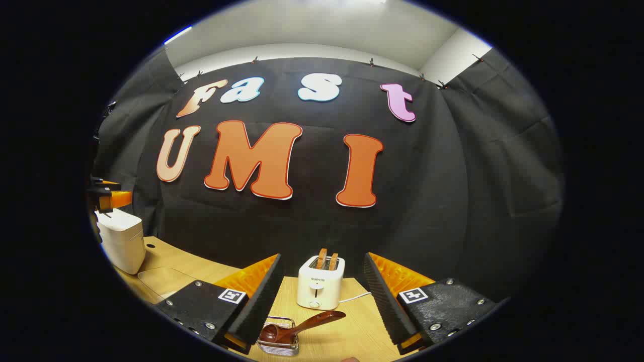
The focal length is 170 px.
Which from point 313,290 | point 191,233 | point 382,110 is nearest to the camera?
point 313,290

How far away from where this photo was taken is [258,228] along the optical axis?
0.543m

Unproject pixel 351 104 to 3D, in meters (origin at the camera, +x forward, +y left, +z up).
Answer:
(0.625, -0.127, 0.402)

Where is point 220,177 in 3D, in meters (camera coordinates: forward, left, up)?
(0.527, 0.393, 0.033)

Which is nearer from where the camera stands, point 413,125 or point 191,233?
point 191,233

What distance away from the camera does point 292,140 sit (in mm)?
571

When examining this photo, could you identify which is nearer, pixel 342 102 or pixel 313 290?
pixel 313 290

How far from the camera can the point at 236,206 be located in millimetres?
534

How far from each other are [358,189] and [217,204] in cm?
55.2

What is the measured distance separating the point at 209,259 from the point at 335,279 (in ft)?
1.814

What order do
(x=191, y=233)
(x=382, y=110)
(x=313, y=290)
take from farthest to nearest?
(x=382, y=110), (x=191, y=233), (x=313, y=290)

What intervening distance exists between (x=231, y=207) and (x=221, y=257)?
26.3cm

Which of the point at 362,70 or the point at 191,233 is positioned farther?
the point at 362,70

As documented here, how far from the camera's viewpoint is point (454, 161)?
63.5 cm

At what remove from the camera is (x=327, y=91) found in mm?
623

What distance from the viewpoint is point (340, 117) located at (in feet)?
2.004

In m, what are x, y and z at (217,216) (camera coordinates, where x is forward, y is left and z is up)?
(0.521, 0.416, -0.143)

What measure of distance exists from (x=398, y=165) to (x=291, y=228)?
517 mm

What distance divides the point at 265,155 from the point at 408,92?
0.866 meters

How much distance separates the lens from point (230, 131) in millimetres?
543

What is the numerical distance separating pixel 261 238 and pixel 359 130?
61.5 cm

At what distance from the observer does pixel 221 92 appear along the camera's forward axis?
56.8 centimetres

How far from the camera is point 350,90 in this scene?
0.635 metres
